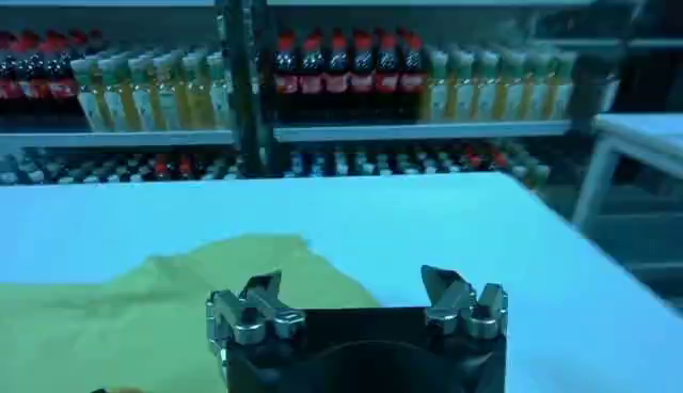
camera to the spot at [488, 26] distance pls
117.2 centimetres.
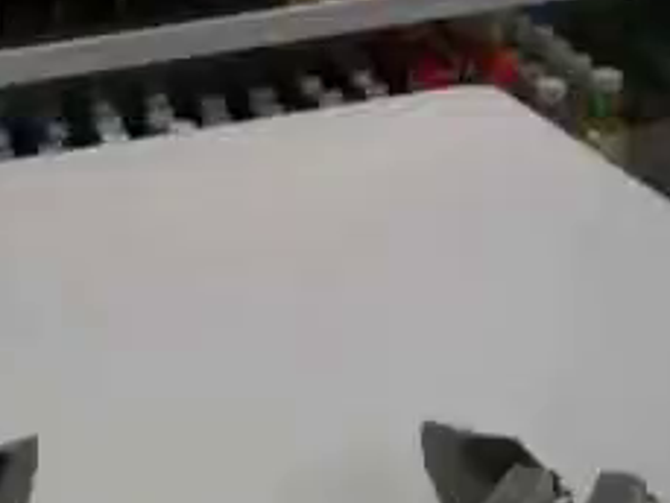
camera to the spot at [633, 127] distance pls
140.6 centimetres.
